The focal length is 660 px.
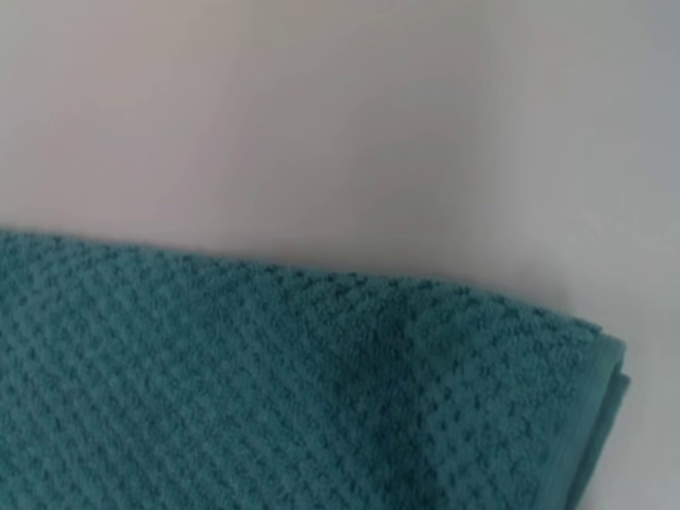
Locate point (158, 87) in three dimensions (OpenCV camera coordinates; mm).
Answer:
(-65, -64, 265)

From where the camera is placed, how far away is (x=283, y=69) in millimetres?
261

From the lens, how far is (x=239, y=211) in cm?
25.5

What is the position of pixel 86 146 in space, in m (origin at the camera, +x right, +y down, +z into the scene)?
(-0.092, -0.040, 0.260)

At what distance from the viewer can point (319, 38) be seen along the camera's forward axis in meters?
0.261

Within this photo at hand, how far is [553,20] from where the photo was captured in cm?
26.1

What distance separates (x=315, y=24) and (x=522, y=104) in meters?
0.087

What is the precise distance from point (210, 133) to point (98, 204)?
51 mm

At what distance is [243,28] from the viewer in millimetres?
265

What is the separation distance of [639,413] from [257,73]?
194 millimetres

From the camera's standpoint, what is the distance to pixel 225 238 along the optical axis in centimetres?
25.4

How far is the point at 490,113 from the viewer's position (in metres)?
0.257

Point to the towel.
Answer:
(266, 393)

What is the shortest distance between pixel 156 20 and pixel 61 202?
82 mm

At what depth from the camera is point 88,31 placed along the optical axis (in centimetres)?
26.6
